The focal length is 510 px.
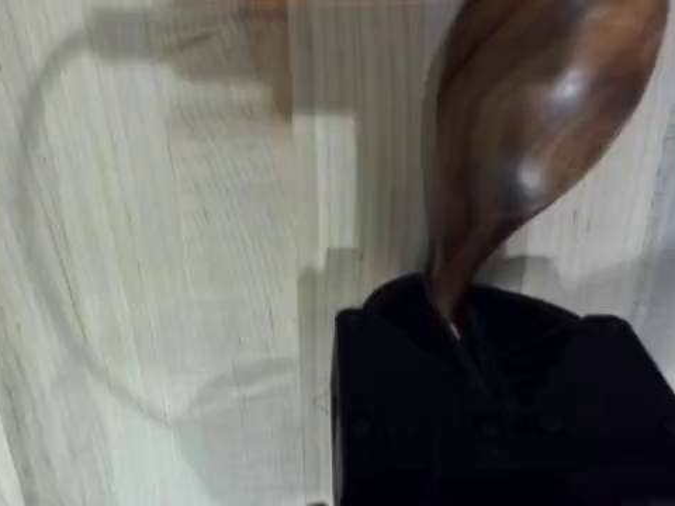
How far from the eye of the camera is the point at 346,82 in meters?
0.19

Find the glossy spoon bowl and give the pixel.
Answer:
[540, 127]

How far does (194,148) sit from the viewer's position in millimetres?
193

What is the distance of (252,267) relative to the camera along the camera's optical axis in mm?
207

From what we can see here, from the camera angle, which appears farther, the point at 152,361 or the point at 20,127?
the point at 152,361

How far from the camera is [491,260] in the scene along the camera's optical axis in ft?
0.68

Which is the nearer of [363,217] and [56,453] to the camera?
[363,217]

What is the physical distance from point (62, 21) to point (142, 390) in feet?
0.49

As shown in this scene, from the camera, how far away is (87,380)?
0.728 feet

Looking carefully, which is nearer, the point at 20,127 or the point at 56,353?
the point at 20,127

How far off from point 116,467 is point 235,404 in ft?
0.22

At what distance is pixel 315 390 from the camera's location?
8.82 inches

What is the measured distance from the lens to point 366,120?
0.623ft

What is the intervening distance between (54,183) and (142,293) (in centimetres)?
5.4

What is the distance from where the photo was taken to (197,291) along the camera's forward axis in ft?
0.69

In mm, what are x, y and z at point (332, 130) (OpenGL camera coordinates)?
(-2, 46, -191)

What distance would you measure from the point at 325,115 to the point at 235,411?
0.13 meters

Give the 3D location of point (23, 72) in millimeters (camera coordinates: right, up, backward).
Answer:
(-114, 66, -184)
